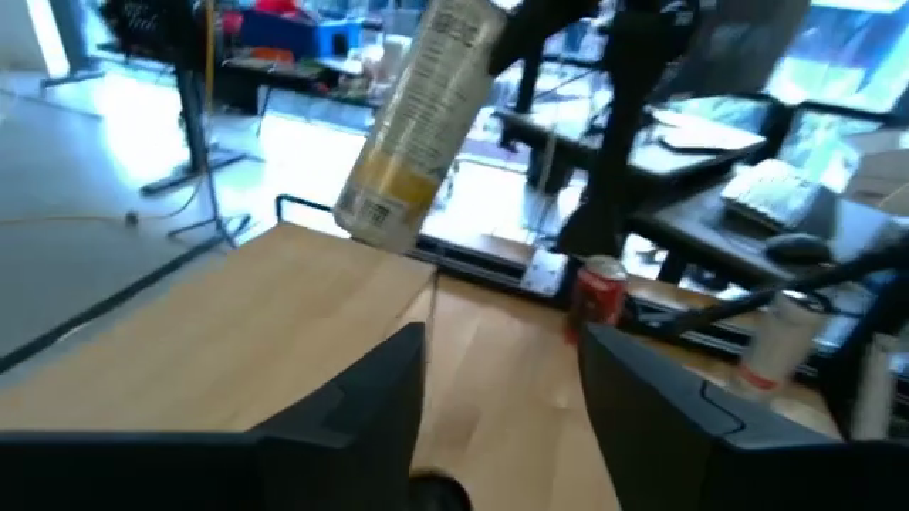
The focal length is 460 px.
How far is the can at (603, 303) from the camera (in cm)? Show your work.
Real size ≈ 6.4 cm
Opposite edges: (573, 295), (622, 308)
Size in the image = √((622 - 573)² + (308 - 295)²) = 51 px
Depth = focal length · real size / size in the image = 460 · 6.4 / 51 = 57.7 cm
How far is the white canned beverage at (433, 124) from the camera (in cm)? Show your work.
Real size ≈ 5.0 cm
Opposite edges: (386, 102), (463, 138)
Size in the image = √((463 - 386)² + (138 - 102)²) = 85 px
Depth = focal length · real size / size in the image = 460 · 5.0 / 85 = 27.1 cm
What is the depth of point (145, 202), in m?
2.433
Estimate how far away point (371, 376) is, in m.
0.076
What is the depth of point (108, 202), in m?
2.383
